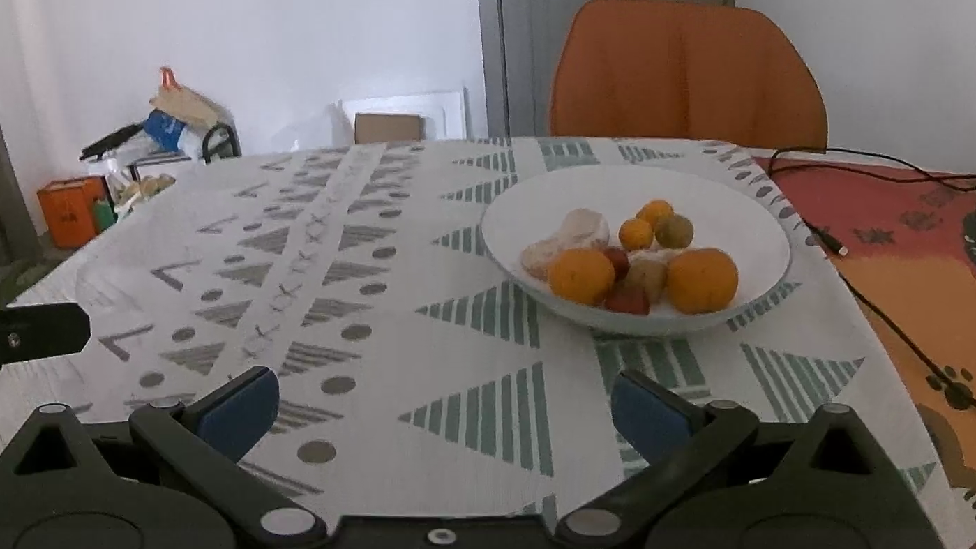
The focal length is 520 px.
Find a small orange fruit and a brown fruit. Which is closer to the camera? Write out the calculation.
Small orange fruit: pixel (580, 275), depth ≈ 27.9 cm
Brown fruit: pixel (672, 231), depth ≈ 32.5 cm
Depths: 27.9 < 32.5
Closer to the camera: small orange fruit
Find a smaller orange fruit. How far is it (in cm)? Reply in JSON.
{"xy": [634, 235], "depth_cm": 32.9}
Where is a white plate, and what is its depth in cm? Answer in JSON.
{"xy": [731, 222], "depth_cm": 32.5}
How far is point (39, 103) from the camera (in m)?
1.949
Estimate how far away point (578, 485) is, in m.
0.196
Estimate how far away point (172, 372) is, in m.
0.281
